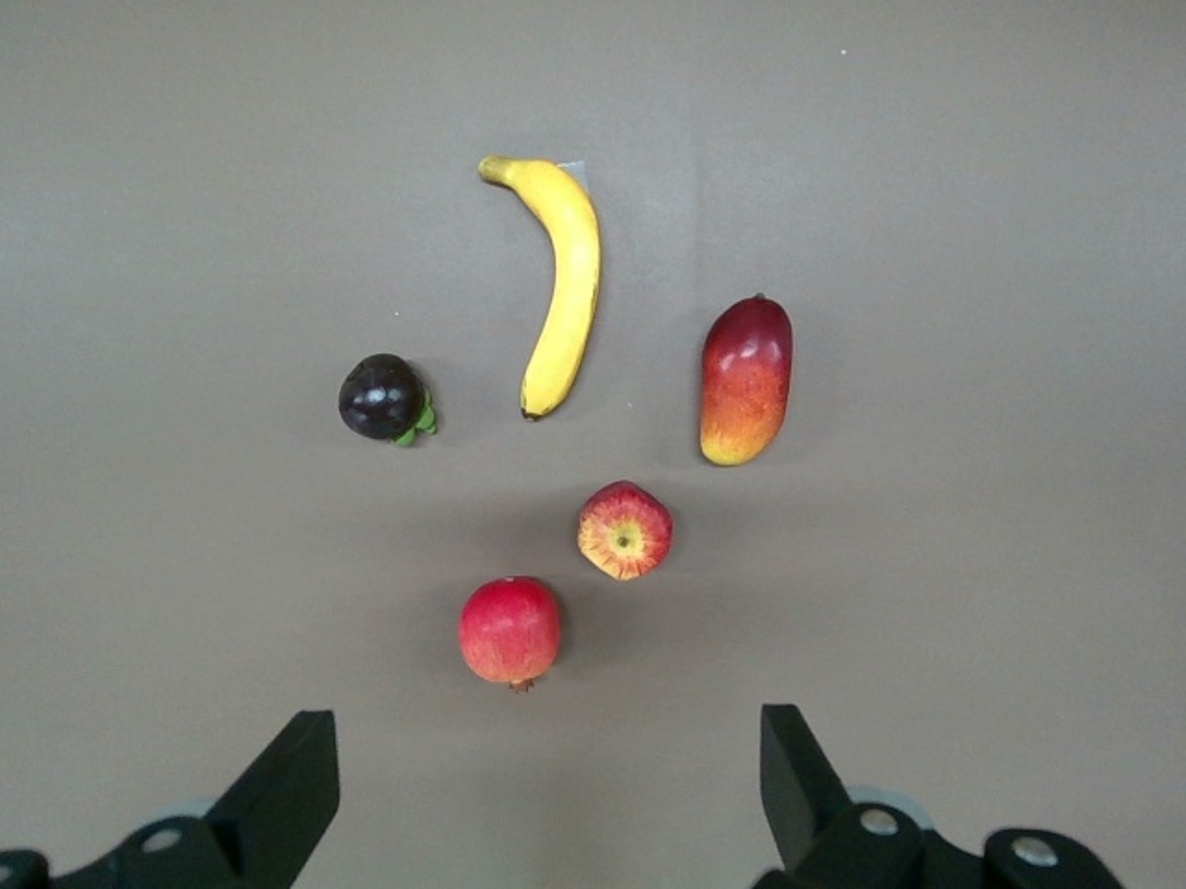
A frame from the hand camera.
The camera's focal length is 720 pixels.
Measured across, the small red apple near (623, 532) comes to 2.6 inches.
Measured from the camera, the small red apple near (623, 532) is 20.0 inches away.
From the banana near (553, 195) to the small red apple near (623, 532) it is 9.4 inches.
